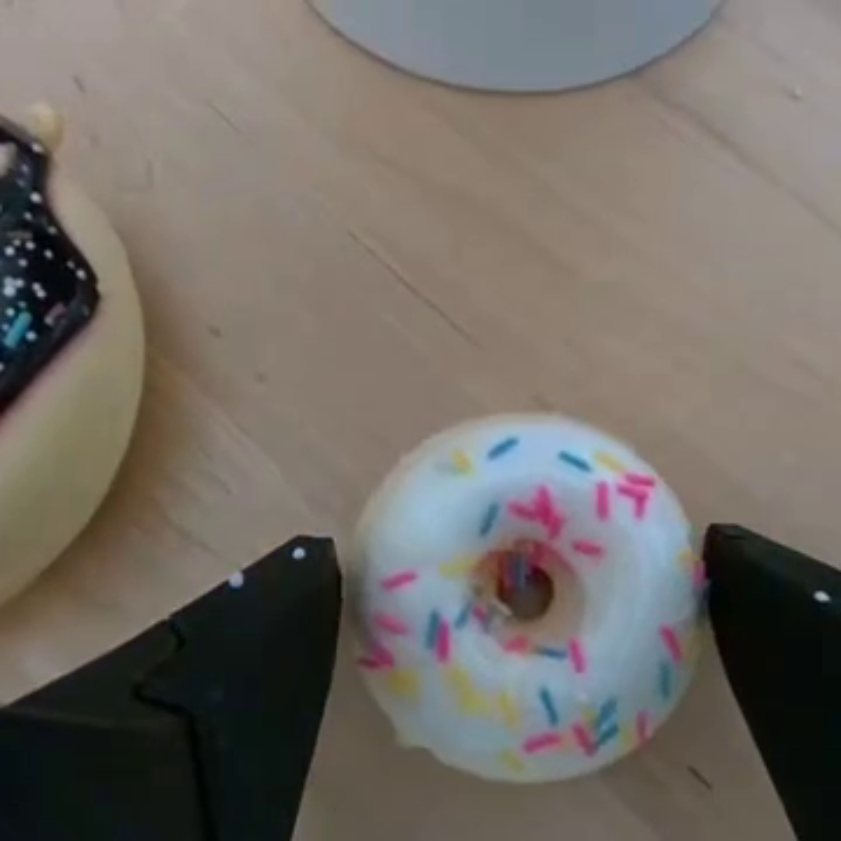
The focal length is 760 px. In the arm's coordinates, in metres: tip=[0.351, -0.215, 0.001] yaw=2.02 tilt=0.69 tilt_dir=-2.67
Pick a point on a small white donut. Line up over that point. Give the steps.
Small white donut: pixel (519, 613)
Spot straight below the gripper: (526, 556)
Offset right in the picture ≈ -0.002 m
Offset up in the picture ≈ -0.009 m
Picture right, in the arm's axes = (cos(yaw), sin(yaw)) = (cos(2.02), sin(2.02)) = (-0.434, 0.901)
Picture up, in the arm's axes = (-sin(yaw), cos(yaw)) = (-0.901, -0.434)
Move = offset right · picture right + offset up · picture up = -0.002 · (-0.434, 0.901) + (-0.009) · (-0.901, -0.434) = (0.009, 0.002) m
Target = tip + move = (0.351, -0.215) + (0.009, 0.002) = (0.360, -0.213) m
Distance to move = √(0.009² + 0.002²) = 0.009 m
Lined up already (within 0.02 m)? 0.009 < 0.02, so yes
